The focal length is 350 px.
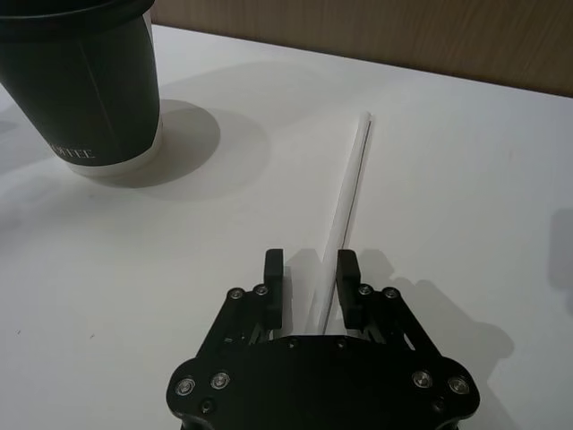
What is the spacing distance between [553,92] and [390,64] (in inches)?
5.64

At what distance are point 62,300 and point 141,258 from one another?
4.0 centimetres

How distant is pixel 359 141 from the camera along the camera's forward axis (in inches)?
10.04

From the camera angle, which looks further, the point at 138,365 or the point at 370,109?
the point at 370,109

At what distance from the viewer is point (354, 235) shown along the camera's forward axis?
20.5 centimetres

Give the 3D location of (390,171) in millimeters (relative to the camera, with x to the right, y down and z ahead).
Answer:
(71, -30, 243)

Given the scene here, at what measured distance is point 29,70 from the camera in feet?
0.501

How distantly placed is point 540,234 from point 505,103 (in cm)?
13.9

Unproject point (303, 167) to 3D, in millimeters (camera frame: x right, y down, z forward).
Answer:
(11, -31, 237)

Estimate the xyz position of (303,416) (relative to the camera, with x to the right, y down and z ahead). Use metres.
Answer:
(0.004, 0.055, 0.095)

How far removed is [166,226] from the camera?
0.199 meters

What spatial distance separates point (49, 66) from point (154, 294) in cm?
11.2

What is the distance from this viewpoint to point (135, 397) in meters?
0.140

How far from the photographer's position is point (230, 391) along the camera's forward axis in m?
0.103

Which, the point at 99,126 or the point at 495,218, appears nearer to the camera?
the point at 99,126

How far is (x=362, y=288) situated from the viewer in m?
0.159

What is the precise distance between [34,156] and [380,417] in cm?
25.1

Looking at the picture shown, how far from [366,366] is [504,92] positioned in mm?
302

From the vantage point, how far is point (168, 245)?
191 mm

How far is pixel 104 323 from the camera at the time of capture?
0.159 m

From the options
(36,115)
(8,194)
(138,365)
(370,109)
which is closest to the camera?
(138,365)

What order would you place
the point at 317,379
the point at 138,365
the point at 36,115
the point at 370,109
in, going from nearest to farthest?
1. the point at 317,379
2. the point at 138,365
3. the point at 36,115
4. the point at 370,109
